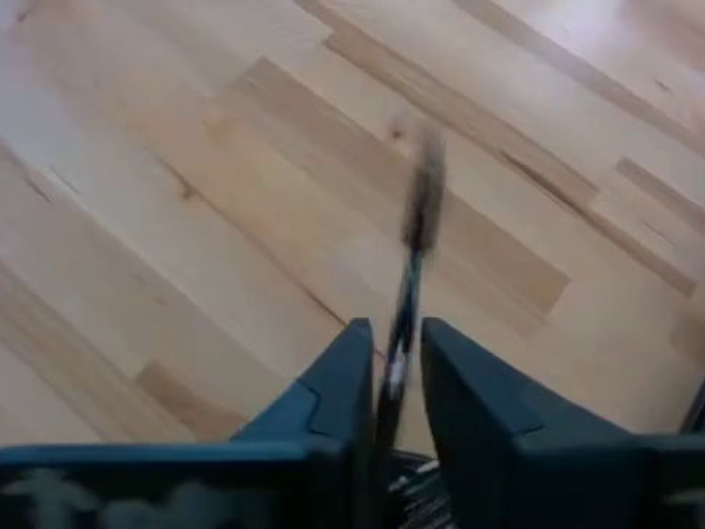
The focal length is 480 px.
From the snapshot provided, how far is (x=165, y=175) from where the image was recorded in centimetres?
25.7

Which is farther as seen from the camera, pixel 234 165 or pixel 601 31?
pixel 601 31

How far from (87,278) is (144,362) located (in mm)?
52

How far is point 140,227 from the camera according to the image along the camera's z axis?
9.72 inches

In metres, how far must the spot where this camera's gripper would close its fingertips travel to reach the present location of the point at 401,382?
0.129

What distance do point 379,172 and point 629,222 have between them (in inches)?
5.60

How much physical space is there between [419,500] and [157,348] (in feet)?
0.451

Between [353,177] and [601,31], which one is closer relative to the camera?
[353,177]

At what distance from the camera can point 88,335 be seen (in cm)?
22.9

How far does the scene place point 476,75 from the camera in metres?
0.288

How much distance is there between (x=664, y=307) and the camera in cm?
24.9

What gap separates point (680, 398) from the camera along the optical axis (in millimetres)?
235

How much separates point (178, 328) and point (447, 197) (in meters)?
0.155

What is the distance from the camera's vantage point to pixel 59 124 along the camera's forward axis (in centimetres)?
26.2

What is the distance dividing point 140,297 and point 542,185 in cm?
22.2

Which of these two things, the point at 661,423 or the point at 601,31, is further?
the point at 601,31

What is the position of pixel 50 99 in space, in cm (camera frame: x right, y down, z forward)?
(-16.9, -9.2, 26.7)

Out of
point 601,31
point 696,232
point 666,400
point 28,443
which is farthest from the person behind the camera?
point 601,31

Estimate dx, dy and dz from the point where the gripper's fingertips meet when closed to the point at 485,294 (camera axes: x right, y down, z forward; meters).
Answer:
(0.057, -0.002, 0.137)

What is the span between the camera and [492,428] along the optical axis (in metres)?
0.066

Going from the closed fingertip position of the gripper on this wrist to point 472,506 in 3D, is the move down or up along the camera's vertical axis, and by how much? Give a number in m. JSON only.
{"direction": "down", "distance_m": 0.022}

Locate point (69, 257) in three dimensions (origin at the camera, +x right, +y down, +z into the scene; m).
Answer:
(-0.141, -0.003, 0.240)

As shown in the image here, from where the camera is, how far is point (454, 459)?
8.4 cm

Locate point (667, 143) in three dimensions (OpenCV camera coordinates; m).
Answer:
(0.189, -0.073, 0.281)

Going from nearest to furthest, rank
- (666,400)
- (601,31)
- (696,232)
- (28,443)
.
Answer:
(28,443), (666,400), (696,232), (601,31)

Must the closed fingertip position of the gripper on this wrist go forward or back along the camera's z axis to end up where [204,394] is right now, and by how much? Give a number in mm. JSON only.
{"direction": "forward", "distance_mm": 115}

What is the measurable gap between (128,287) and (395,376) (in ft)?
0.454
